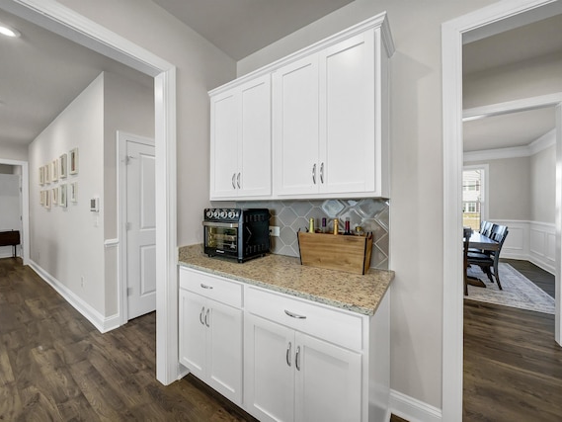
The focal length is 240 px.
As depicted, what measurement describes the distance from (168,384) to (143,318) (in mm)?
1334

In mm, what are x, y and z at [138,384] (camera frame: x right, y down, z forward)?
(-1073, 1308, 1774)

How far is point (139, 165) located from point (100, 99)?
2.57ft

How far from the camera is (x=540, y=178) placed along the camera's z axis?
5.26 meters

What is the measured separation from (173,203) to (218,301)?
2.64 feet

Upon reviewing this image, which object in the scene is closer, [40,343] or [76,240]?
[40,343]

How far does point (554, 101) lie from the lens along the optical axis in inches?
87.2

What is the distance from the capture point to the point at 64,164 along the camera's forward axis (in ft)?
11.2

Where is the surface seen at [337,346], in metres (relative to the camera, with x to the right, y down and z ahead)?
(0.26, 0.62, 1.10)

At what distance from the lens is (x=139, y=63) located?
5.38ft

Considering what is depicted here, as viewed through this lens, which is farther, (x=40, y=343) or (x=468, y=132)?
(x=468, y=132)

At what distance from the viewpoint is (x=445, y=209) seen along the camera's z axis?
4.55ft

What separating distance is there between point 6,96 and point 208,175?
132 inches

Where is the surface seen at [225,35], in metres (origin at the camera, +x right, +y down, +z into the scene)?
(-0.48, -1.51, 2.03)

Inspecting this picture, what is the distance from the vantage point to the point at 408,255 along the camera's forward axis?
1.51 m

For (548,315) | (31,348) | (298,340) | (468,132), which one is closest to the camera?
(298,340)

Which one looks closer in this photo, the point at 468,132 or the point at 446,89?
the point at 446,89

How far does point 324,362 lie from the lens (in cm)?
113

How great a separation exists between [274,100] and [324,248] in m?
1.10

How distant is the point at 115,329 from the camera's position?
2582 mm

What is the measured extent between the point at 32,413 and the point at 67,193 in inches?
111

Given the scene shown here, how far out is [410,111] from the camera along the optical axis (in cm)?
151

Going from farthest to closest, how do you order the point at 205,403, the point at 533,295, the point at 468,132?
the point at 468,132 → the point at 533,295 → the point at 205,403
